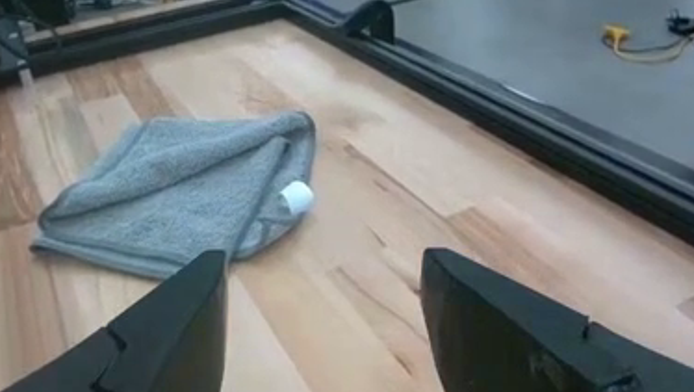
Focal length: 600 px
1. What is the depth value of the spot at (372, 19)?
Approx. 641 millimeters.
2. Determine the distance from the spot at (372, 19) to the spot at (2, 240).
Approx. 427 millimeters.
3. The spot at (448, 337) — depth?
Approx. 97 millimeters.
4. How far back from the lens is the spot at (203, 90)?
Approx. 567 millimeters.
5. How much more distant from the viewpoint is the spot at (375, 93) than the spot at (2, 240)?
Approx. 164 millimeters.
